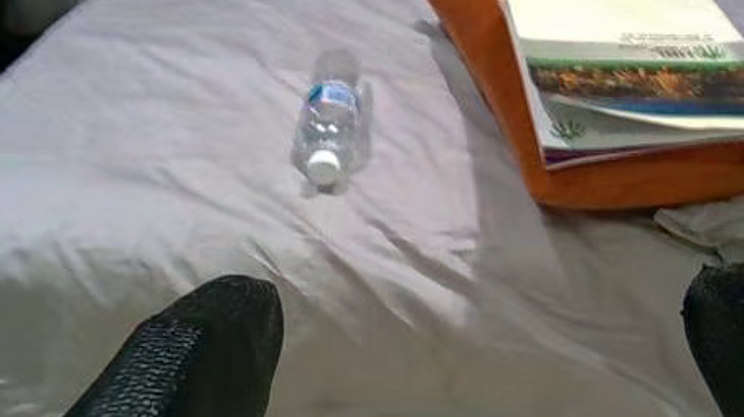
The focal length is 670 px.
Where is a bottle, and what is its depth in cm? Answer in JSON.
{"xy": [332, 126], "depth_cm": 61.1}
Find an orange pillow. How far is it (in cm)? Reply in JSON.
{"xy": [710, 172], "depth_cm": 49.8}
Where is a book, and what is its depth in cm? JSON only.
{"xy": [635, 65], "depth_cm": 52.4}
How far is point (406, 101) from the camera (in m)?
0.71
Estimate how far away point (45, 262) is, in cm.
53.0
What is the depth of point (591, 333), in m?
0.56
